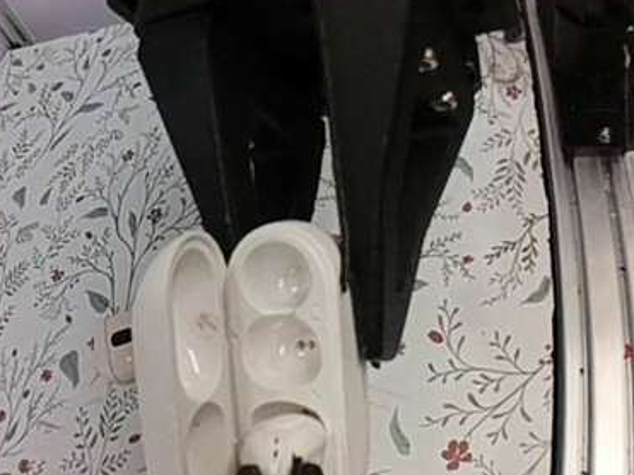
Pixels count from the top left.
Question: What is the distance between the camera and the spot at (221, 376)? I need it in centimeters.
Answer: 10.7 cm

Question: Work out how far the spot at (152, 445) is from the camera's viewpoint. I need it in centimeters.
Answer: 10.0 cm

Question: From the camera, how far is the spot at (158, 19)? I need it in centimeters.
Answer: 12.4 cm

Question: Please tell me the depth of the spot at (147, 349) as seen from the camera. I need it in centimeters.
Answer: 10.1 cm

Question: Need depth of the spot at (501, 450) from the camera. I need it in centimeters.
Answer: 32.5 cm

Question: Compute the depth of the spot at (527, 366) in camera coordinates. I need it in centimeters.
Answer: 34.8 cm

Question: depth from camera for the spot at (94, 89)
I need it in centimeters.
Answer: 62.6 cm

